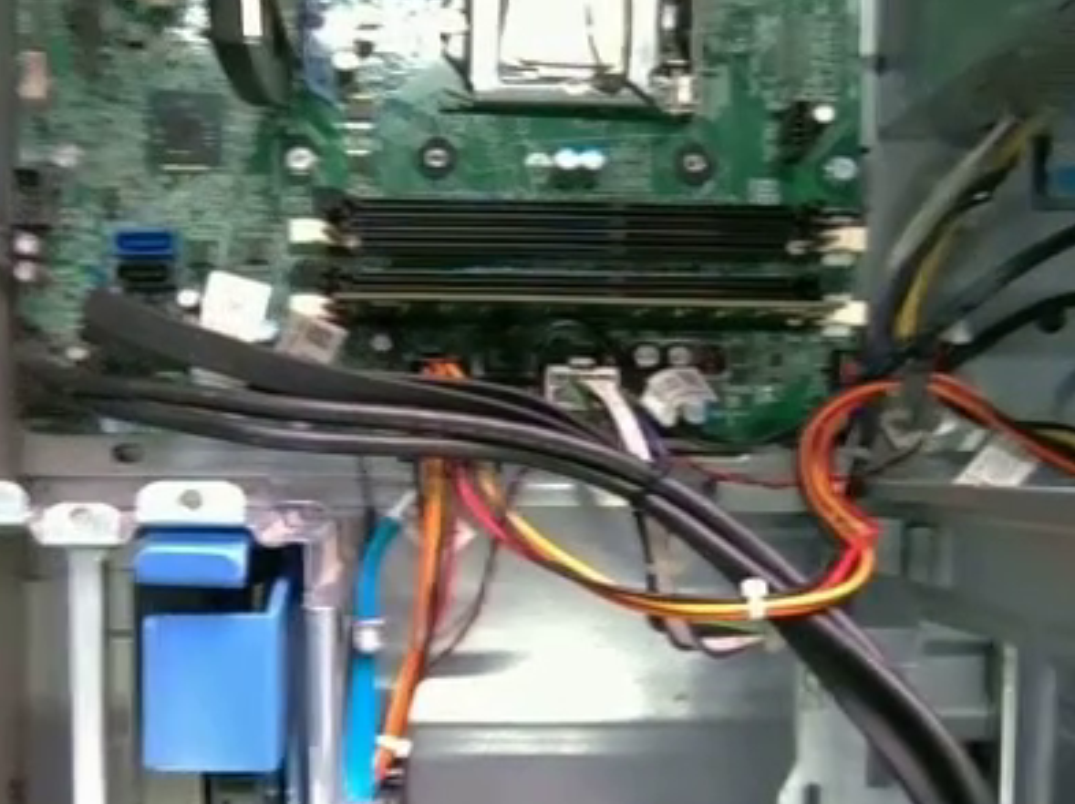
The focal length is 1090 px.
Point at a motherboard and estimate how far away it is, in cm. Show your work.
Position in the image: (504, 118)
Opposite edges: (21, 146), (861, 153)
Span in the image = sqrt((861 - 21)^2 + (153 - 146)^2) = 840 px
Physical span: about 24.4 cm
Depth = focal length * physical span / span in the image = 1090 * 24.4 / 840 = 31.7 cm
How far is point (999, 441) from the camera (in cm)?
28.2
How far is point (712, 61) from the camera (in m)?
0.313
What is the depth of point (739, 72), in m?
0.314
